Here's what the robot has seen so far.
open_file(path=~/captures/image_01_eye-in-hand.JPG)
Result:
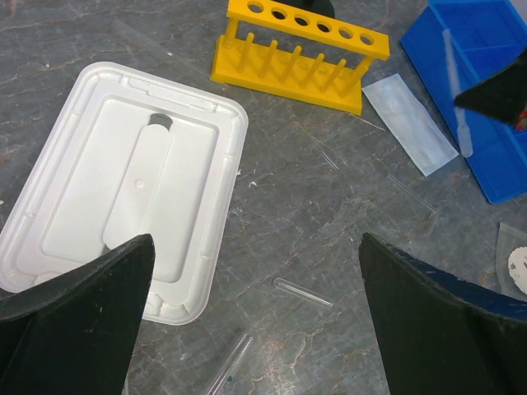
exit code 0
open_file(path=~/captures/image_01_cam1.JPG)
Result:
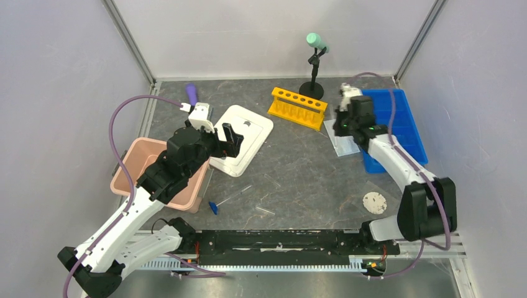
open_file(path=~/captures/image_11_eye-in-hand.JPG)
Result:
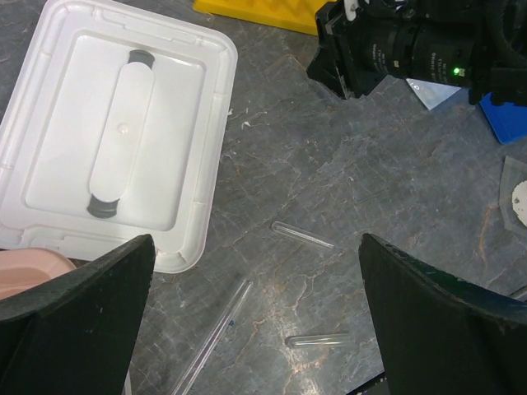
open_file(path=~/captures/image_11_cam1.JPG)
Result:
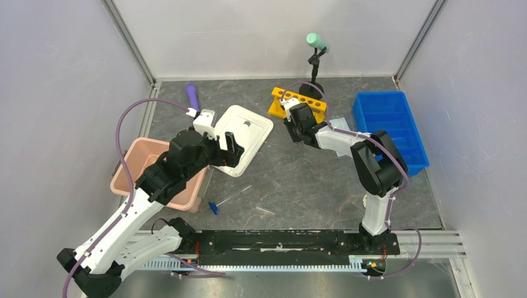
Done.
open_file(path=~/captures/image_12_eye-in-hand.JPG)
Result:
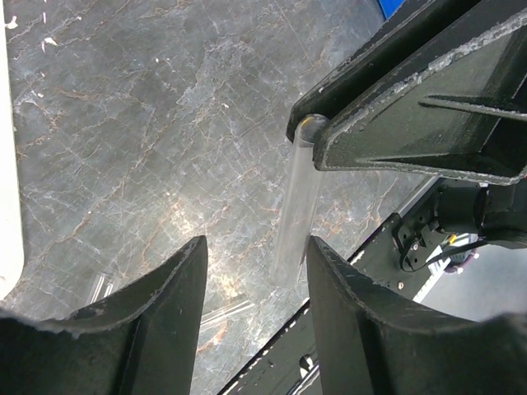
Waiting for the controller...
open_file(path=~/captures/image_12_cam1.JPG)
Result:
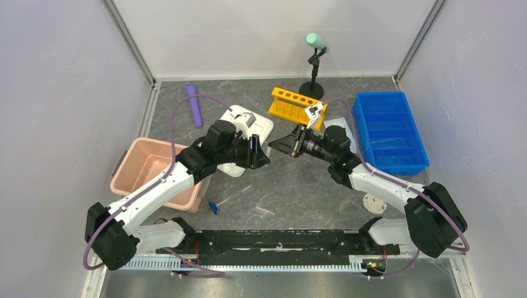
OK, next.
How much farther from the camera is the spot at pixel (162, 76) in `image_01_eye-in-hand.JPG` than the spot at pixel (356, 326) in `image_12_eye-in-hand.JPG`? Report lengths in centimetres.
41.7
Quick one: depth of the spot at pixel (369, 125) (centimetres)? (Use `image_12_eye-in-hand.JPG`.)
10.3
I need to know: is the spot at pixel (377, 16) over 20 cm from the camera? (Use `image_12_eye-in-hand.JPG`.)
Yes
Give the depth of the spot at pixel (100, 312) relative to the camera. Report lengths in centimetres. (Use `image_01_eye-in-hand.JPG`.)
9.8
